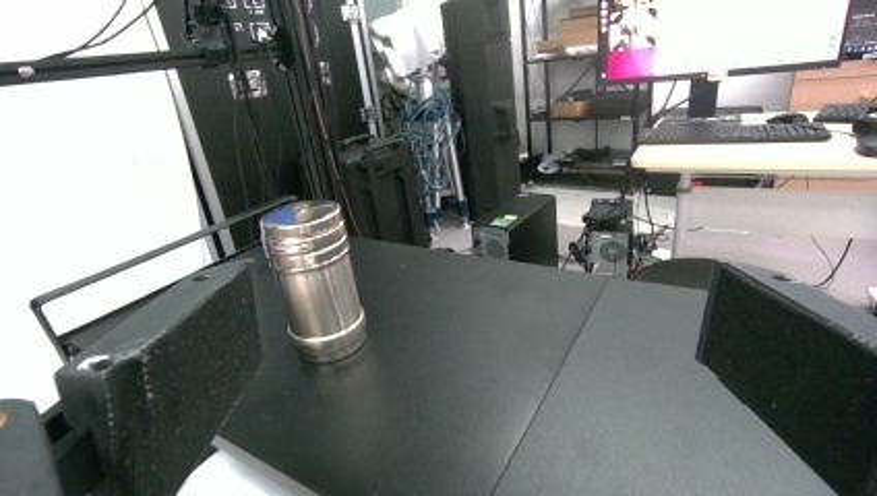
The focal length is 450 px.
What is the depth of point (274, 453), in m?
0.187
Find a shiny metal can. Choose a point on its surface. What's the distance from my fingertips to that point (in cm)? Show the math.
Where the fingertips would meet: at (473, 280), depth ≈ 11.2 cm
Shiny metal can: at (305, 244), depth ≈ 21.1 cm
Forward = object depth − fingertip depth = 21.1 − 11.2 = 9.9 cm
Right of the fingertips ≈ -7.1 cm
Down from the fingertips ≈ -1.0 cm
Distance = √(forward² + right² + down²) = √(9.9² + (-7.1)² + (-1.0)²) = 12.2 cm
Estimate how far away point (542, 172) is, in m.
3.115
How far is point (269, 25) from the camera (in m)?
1.269
